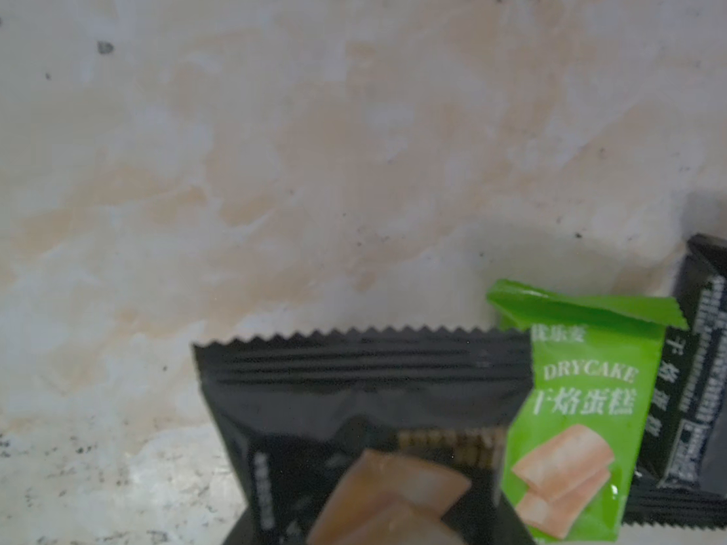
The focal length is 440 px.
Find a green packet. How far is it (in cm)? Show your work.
Location: (573, 445)
Endpoints: (562, 539), (588, 296)
Apparent size = √((588 − 562)² + (539 − 296)²) = 244 px
Real size ≈ 6.8 cm
Distance from the camera = focal length × real size / apparent size = 440 × 6.8 / 244 = 12.3 cm
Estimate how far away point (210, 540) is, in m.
0.133
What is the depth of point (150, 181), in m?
0.109
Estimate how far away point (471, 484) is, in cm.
6.4
